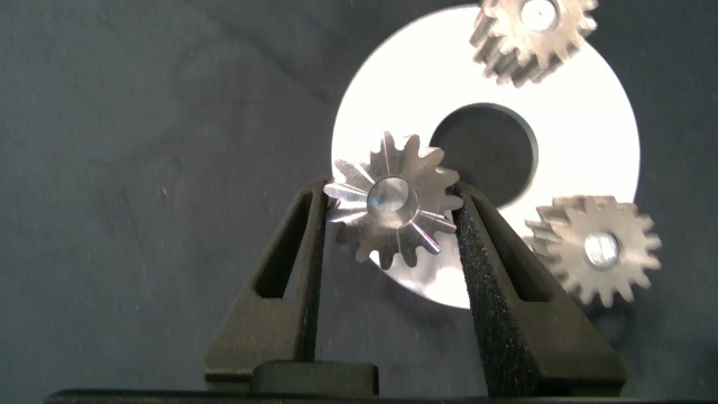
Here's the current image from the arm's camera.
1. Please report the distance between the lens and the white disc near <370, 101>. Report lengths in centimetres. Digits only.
16.8
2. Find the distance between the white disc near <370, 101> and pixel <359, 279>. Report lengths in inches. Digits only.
3.3
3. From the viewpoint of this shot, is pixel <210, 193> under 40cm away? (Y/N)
Y.
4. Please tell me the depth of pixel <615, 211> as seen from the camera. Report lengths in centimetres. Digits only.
13.8
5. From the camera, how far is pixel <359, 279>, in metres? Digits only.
0.175
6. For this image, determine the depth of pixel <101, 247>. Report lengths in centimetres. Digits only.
18.2
